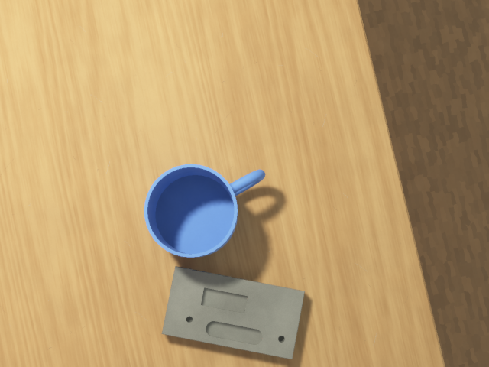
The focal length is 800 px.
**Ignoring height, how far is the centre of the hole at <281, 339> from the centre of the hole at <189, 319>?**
Around 93 millimetres

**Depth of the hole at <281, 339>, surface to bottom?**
Around 11 millimetres

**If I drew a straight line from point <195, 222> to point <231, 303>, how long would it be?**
Around 90 millimetres

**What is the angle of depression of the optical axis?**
Around 85°

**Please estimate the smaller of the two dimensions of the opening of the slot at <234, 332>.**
Around 15 millimetres

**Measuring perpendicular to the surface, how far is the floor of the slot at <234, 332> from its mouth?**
Around 5 millimetres

